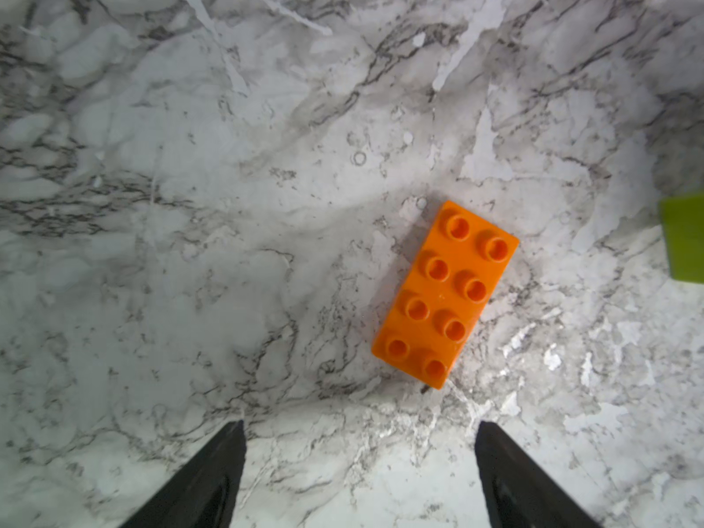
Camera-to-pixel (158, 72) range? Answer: It's 114 mm away.
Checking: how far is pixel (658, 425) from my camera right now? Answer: Looks like 120 mm.
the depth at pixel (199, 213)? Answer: The camera is 119 mm from pixel (199, 213).
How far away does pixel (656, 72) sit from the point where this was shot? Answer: Pixel (656, 72) sits about 108 mm away.
